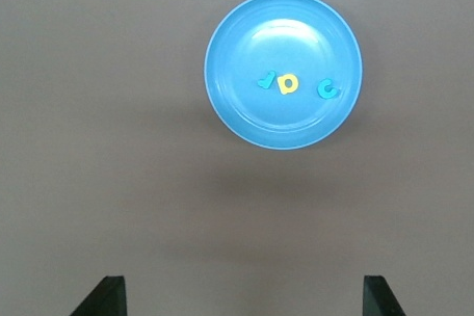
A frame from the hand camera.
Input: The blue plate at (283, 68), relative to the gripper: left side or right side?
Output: Right.
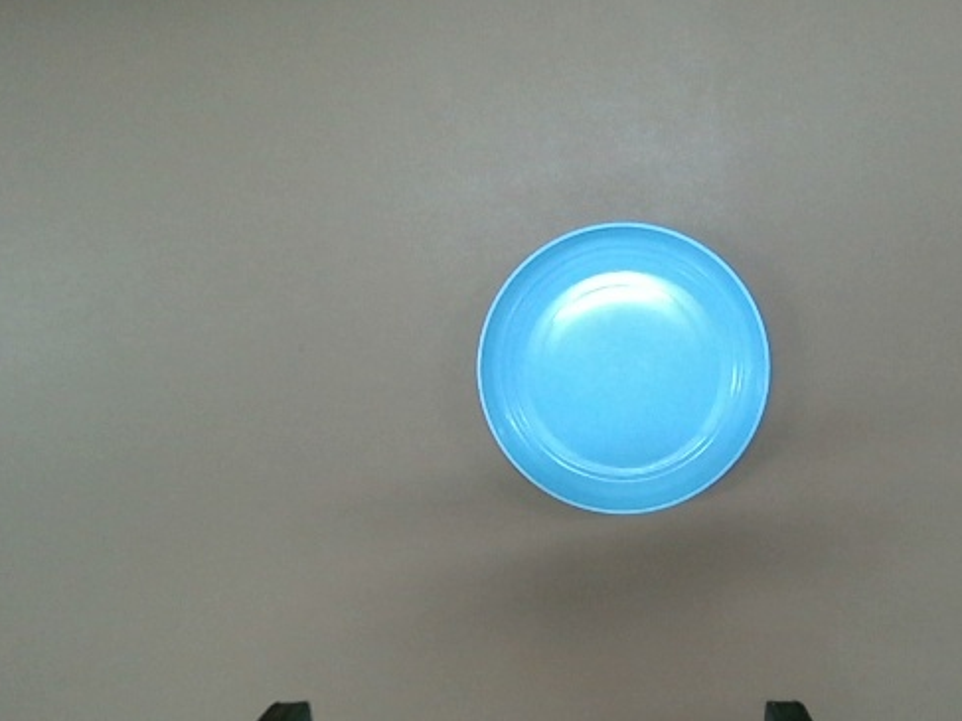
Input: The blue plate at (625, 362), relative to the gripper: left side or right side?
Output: Right.
